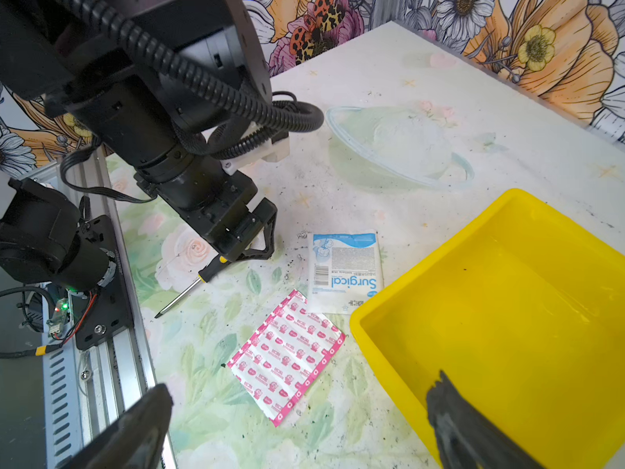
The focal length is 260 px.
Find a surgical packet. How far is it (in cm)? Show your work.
Pixel: (344, 256)
Endpoints: (343, 233), (347, 314)
Span in the image = √((347 − 343)² + (314 − 233)²) = 81 px
Real span ≈ 10.3 cm
Distance from the camera = focal length × real span / span in the image = 260 × 10.3 / 81 = 33.1 cm
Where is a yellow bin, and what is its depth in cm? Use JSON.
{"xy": [547, 324], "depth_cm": 28.5}
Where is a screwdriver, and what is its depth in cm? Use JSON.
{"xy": [217, 264], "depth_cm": 35.6}
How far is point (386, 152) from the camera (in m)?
0.432
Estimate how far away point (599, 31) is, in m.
0.378
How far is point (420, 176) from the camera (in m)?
0.402
